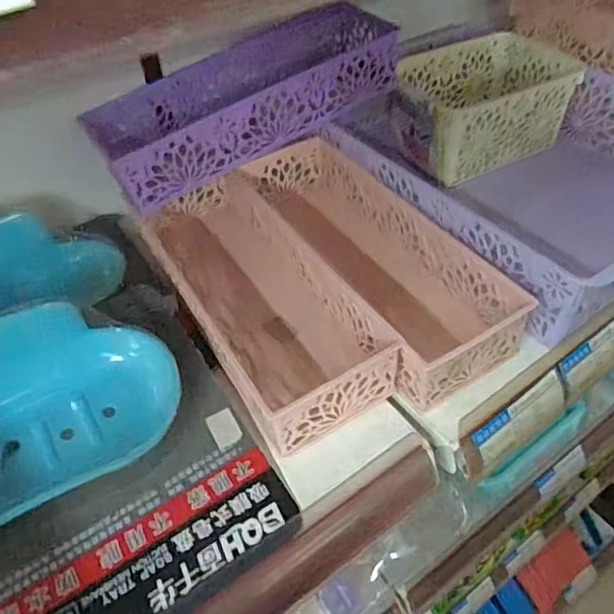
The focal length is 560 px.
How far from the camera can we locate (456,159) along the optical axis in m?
0.48

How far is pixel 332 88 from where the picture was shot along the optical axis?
44.8cm

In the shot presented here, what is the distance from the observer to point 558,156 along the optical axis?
0.55m

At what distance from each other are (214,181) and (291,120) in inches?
3.49

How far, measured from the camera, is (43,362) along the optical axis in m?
0.36

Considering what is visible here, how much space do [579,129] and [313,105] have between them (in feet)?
0.88

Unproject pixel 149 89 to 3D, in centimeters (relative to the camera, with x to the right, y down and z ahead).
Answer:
(-12.8, -17.8, 45.9)

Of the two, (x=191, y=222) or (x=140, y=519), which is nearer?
(x=140, y=519)

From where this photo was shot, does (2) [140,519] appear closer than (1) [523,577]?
Yes

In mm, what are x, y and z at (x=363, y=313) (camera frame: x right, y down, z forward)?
(35, 4, 349)

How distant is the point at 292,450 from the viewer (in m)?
0.33

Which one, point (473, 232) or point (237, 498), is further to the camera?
point (473, 232)

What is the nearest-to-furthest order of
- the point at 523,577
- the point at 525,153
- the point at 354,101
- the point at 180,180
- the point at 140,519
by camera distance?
1. the point at 140,519
2. the point at 180,180
3. the point at 354,101
4. the point at 525,153
5. the point at 523,577

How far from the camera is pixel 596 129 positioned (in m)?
0.51

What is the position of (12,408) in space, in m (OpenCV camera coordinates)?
(-0.175, 0.060, 0.347)

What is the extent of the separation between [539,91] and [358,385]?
318mm

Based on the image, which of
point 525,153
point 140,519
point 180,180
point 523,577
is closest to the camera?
point 140,519

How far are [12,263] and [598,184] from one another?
516 millimetres

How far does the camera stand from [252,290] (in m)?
0.43

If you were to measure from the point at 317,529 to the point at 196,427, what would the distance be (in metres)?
0.09

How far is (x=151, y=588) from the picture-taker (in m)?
0.29

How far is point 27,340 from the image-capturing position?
360 mm

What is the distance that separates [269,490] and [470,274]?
191mm
